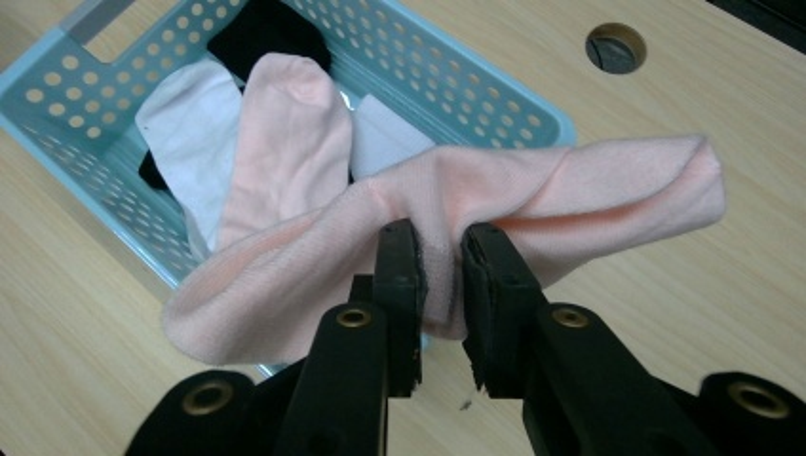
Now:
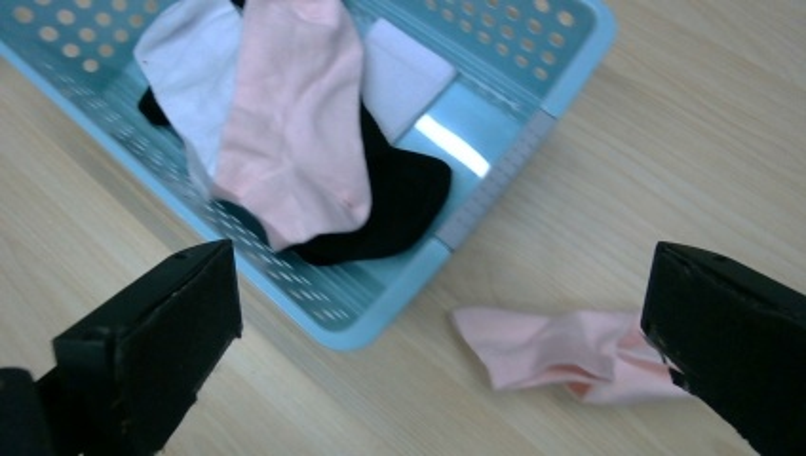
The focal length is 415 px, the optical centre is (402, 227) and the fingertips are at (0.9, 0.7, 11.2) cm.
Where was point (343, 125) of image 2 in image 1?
[333, 199]
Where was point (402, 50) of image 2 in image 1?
[388, 126]
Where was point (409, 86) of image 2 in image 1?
[394, 159]
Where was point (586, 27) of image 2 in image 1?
[552, 132]
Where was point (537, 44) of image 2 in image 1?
[510, 134]
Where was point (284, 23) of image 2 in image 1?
[280, 105]
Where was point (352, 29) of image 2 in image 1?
[343, 106]
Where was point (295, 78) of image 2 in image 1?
[290, 157]
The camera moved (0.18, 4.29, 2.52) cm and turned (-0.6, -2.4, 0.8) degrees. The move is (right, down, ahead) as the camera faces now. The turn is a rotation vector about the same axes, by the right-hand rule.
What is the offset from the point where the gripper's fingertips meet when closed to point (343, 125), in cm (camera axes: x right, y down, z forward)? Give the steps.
In image 1: (333, 199)
Lens distortion: small
Corrected for the turn = (333, 199) rotated by (0.6, 2.4, -0.8) degrees = (350, 196)
Disparity in y = 196 - 125 = 71 px
Pixels from centre = 196 - 227 = -31 px
Depth = (focal length * move down - pixels from centre * move ahead) / disparity = (415 * 4.29 - (-31) * 2.52) / 71 = (1780.35 - (-78.12)) / 71 = 1858.47 / 71 = 26.2 cm
Right of the camera = (x - centre x) * depth / focal length = (343 - 402) * 26.2 / 415 = -3.7 cm
Down from the camera = (y - centre y) * depth / focal length = (125 - 227) * 26.2 / 415 = -6.4 cm
Offset = (right, down, depth) - fingertips = (-3.7, -6.4, 26.2) - (0.9, 0.7, 11.2) = (-4.6, -7.1, 15.0) cm
Between the fingers? no
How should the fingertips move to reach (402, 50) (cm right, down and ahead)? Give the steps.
In image 1: (388, 126)
Lens distortion: small
Corrected for the turn = (388, 126) rotated by (0.6, 2.4, -0.8) degrees = (404, 122)
Disparity in y = 122 - 50 = 72 px
Pixels from centre = 122 - 227 = -105 px
Depth = (focal length * move down - pixels from centre * move ahead) / disparity = (415 * 4.29 - (-105) * 2.52) / 72 = (1780.35 - (-264.6)) / 72 = 2044.95 / 72 = 28.4 cm
Right of the camera = (x - centre x) * depth / focal length = (402 - 402) * 28.4 / 415 = 0.0 cm
Down from the camera = (y - centre y) * depth / focal length = (50 - 227) * 28.4 / 415 = -12.1 cm
Offset = (right, down, depth) - fingertips = (0.0, -12.1, 28.4) - (0.9, 0.7, 11.2) = (-0.9, -12.8, 17.2) cm
Between the fingers? no
